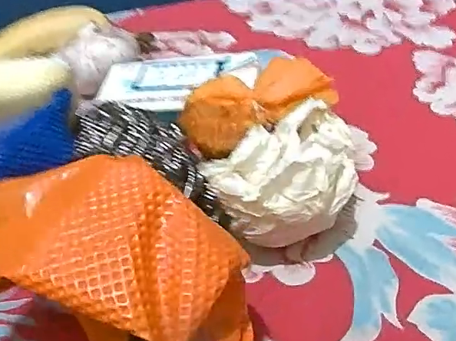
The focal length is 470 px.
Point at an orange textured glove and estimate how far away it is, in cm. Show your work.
Location: (99, 235)
Endpoints: (77, 317), (146, 163)
Apparent size = √((146 - 77)² + (317 - 163)²) = 169 px
Physical size ≈ 4.7 cm
Distance from the camera = focal length × physical size / apparent size = 470 × 4.7 / 169 = 13.1 cm
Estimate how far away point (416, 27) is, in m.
0.28
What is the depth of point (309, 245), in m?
0.19
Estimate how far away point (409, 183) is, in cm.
19.5
